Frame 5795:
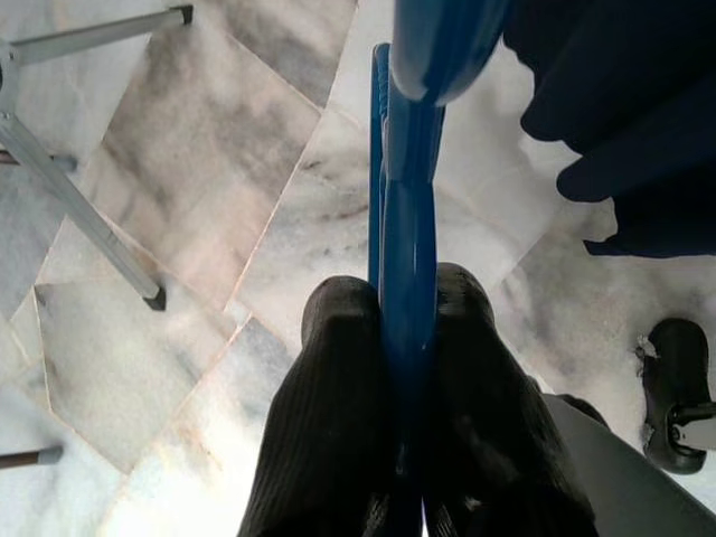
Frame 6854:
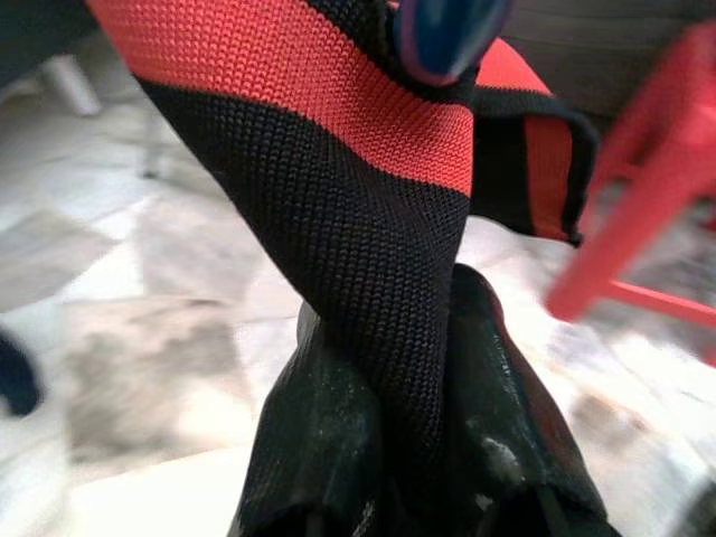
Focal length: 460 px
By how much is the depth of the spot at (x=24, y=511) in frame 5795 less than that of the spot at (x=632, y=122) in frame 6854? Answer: 0.117 m
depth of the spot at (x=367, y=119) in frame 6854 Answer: roughly 0.063 m
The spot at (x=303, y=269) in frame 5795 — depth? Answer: roughly 0.655 m
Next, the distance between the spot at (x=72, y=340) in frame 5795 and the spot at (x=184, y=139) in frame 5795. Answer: roughly 0.368 m
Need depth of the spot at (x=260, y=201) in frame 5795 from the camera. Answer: roughly 0.666 m
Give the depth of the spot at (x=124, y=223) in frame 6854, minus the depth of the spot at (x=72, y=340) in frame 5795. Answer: 0.286 m
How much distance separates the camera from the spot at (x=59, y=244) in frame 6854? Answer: roughly 0.973 m
